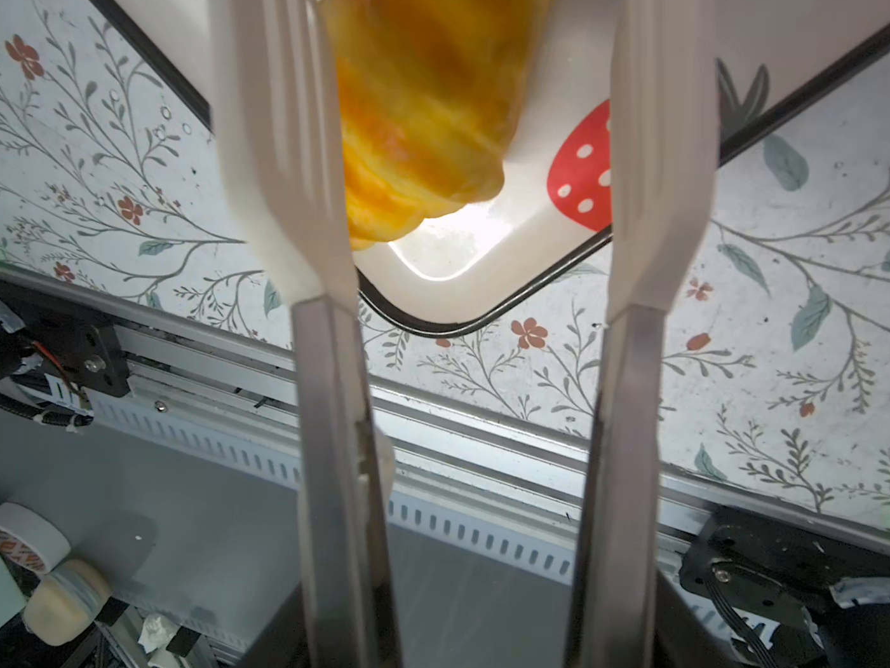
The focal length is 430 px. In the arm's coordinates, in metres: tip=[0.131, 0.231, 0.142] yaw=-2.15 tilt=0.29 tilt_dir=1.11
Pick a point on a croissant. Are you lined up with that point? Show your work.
Croissant: at (434, 23)
Spot straight below the gripper: (557, 286)
Offset right in the image ~ -0.035 m
Offset up in the image ~ 0.098 m
Image right, in the arm's axes = (cos(yaw), sin(yaw)) = (cos(-2.15), sin(-2.15)) = (-0.547, -0.837)
Image up, in the arm's axes = (-sin(yaw), cos(yaw)) = (0.837, -0.547)
Move = offset right * image right + offset up * image up = -0.035 * (-0.547, -0.837) + 0.098 * (0.837, -0.547) = (0.101, -0.024) m
Goal = tip + move = (0.131, 0.231) + (0.101, -0.024) = (0.232, 0.207) m
Distance to move = sqrt(0.101**2 + (-0.024)**2) = 0.104 m
Lined up (within 0.02 m)? 0.104 >= 0.02, so no
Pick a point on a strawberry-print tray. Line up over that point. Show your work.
Strawberry-print tray: at (819, 0)
Spot straight below the gripper: (557, 286)
Offset right in the image ~ 0.072 m
Offset up in the image ~ 0.105 m
Image right, in the arm's axes = (cos(yaw), sin(yaw)) = (cos(-2.15), sin(-2.15)) = (-0.547, -0.837)
Image up, in the arm's axes = (-sin(yaw), cos(yaw)) = (0.837, -0.547)
Move = offset right * image right + offset up * image up = 0.072 * (-0.547, -0.837) + 0.105 * (0.837, -0.547) = (0.049, -0.118) m
Goal = tip + move = (0.131, 0.231) + (0.049, -0.118) = (0.180, 0.113) m
Distance to move = sqrt(0.049**2 + (-0.118)**2) = 0.128 m
Lined up before the move (within 0.02 m)? 0.128 >= 0.02, so no
